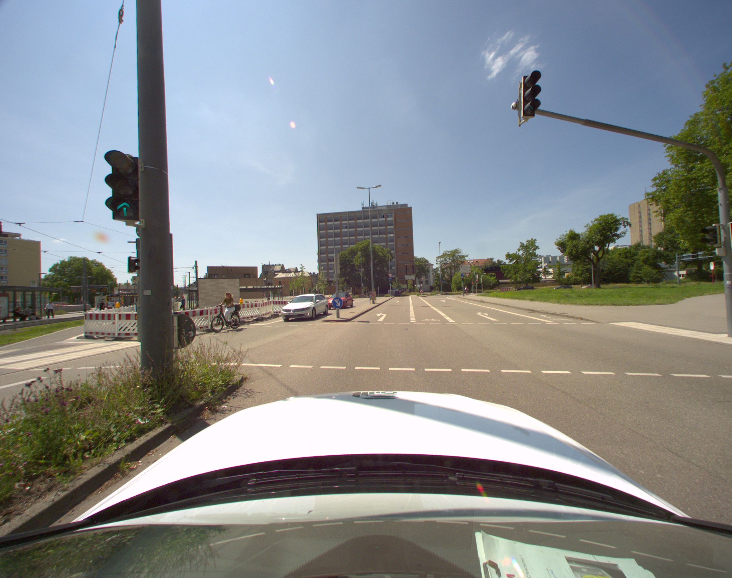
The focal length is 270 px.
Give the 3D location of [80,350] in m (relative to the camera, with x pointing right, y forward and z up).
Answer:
(-9.45, 8.90, -2.03)

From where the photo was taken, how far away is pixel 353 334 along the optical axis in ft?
31.3

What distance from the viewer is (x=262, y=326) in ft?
45.5

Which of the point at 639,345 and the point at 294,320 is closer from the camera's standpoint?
the point at 639,345

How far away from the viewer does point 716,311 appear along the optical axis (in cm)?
1211

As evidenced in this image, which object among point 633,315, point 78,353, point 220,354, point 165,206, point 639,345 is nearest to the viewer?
point 165,206

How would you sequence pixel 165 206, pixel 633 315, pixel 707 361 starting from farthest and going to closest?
pixel 633 315, pixel 707 361, pixel 165 206

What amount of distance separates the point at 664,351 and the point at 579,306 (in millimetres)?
12612

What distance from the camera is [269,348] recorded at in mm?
7508

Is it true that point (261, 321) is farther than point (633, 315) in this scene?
Yes

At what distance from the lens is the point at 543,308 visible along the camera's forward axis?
58.6ft

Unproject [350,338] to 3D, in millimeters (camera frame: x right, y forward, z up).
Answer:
(-659, 8914, -1646)

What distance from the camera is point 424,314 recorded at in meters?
16.2

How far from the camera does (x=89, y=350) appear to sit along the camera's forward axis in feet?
28.8

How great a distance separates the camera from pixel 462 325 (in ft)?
37.6

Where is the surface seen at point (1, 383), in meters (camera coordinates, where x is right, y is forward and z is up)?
(-7.43, 5.51, -1.92)

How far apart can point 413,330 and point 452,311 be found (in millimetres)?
9242

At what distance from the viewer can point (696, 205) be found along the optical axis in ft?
74.8

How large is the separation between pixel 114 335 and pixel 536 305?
952 inches

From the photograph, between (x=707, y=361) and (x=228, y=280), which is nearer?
(x=707, y=361)

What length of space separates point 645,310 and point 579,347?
11084 mm

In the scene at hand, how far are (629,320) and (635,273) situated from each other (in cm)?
9189

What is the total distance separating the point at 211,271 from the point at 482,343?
2234 inches
